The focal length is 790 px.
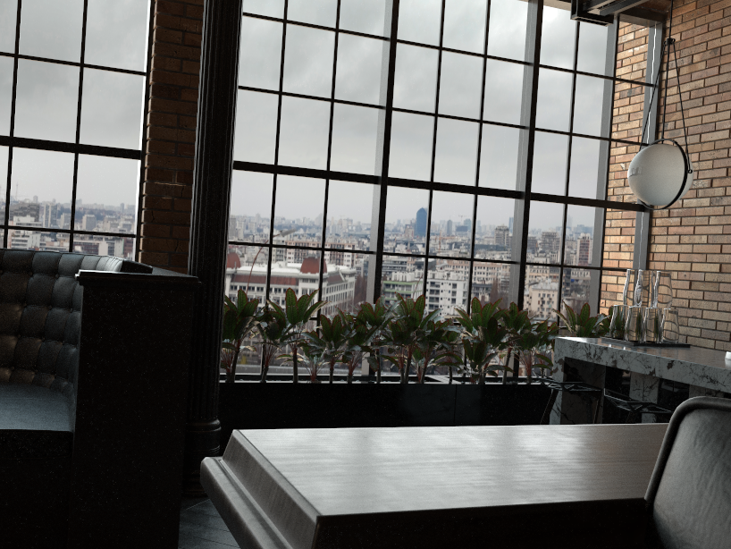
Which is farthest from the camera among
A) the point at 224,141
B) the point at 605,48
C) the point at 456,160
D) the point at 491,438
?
the point at 605,48

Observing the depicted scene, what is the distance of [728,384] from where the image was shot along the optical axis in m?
3.45

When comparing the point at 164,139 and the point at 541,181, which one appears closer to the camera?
the point at 164,139

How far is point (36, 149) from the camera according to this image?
197 inches

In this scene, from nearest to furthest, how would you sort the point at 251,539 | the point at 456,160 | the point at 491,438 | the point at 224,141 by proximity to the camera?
the point at 251,539 → the point at 491,438 → the point at 224,141 → the point at 456,160

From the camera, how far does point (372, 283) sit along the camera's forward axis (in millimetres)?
5839

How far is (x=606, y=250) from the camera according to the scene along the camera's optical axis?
6649mm

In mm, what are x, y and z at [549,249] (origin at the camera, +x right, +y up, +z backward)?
(1486, 206, -6441)

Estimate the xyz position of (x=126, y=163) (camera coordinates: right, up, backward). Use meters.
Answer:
(-1.58, 0.73, -5.20)

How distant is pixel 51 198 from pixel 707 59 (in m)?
4.99

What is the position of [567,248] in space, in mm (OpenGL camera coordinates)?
(1646, 215, -6503)

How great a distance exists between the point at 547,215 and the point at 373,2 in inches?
85.1

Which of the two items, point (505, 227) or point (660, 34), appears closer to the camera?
point (505, 227)

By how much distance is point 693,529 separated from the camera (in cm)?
33

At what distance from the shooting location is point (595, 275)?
6620 mm

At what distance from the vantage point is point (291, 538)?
34cm

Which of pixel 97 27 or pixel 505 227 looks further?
pixel 505 227

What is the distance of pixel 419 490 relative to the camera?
37cm

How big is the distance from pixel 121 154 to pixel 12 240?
873mm

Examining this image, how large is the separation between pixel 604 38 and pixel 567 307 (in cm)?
228

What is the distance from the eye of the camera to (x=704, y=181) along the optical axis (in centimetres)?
618

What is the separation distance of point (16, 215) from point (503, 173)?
3.56 metres

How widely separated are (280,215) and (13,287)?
1905 millimetres
